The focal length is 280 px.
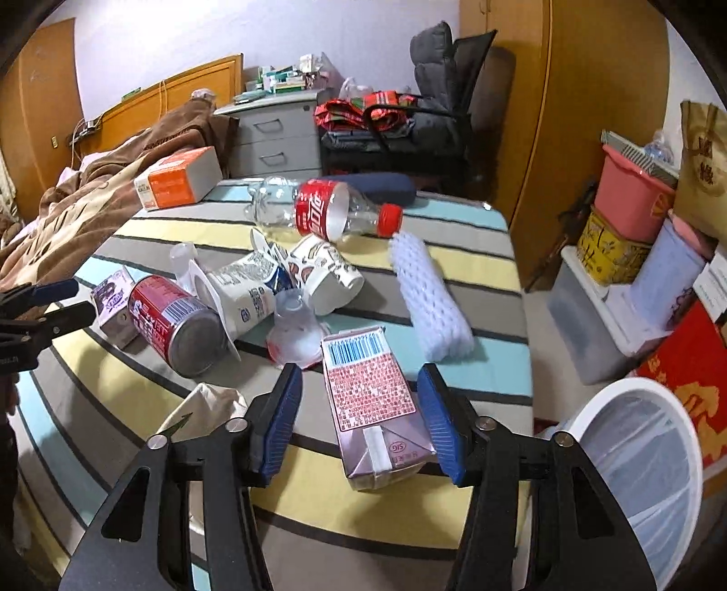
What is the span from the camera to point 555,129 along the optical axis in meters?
0.481

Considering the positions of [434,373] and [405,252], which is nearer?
[434,373]

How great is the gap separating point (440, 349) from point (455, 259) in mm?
117

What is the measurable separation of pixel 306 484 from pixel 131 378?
166 mm

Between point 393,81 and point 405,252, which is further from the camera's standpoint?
point 393,81

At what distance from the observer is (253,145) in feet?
2.888

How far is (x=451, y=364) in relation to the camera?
179mm

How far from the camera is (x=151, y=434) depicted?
0.140 meters

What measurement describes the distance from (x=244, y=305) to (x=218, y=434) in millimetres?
109

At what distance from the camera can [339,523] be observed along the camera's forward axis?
114 mm

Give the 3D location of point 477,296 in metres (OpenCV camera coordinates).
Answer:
(0.103, -0.004, 0.221)

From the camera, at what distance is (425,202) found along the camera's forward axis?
1.075 ft

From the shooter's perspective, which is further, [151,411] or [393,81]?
[393,81]

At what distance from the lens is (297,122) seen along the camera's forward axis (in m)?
0.829

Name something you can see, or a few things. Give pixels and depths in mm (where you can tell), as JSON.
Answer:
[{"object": "foam sleeve", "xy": [432, 300], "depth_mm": 180}, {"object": "clear plastic cup", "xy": [293, 332]}, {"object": "pink-red drink carton", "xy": [375, 405], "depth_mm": 110}, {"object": "crumpled white bag", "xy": [205, 409], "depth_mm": 122}, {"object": "Coke bottle", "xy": [327, 207], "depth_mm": 232}, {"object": "white bin", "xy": [645, 459]}]

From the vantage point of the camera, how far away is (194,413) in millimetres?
118

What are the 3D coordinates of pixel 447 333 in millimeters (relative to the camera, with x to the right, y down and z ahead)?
(56, 20, 164)

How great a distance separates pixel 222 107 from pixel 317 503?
121.0 cm
